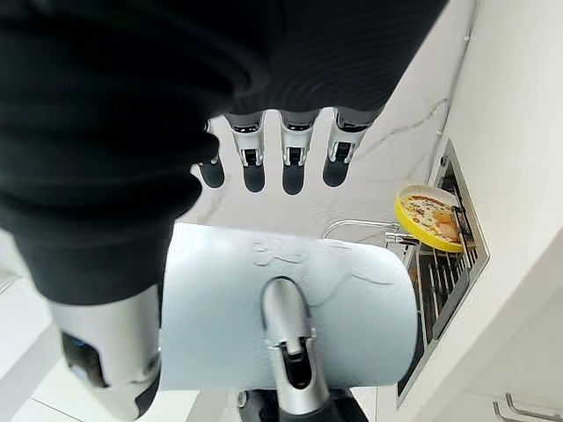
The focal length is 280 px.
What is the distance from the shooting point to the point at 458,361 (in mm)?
556

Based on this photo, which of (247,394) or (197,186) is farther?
(247,394)

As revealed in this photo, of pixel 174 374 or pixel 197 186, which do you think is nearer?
pixel 197 186

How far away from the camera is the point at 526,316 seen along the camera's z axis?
443 mm

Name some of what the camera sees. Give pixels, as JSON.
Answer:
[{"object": "cup", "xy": [218, 308]}]

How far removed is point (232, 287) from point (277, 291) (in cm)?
2.6

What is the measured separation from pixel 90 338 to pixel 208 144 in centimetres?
5.2

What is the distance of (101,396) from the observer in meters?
0.073

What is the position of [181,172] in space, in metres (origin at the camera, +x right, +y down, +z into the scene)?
(-0.018, -0.011, 0.059)

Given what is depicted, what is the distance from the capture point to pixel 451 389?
0.670 metres

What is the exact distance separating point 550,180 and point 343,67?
14.39 inches

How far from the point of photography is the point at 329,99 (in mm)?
78

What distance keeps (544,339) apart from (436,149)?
0.562 metres

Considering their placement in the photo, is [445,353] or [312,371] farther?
[445,353]

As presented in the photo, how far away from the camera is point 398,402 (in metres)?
0.787

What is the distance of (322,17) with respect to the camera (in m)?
0.055

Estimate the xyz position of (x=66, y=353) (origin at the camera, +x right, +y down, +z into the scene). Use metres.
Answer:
(-0.049, 0.032, 0.069)

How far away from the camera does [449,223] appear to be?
0.606 metres
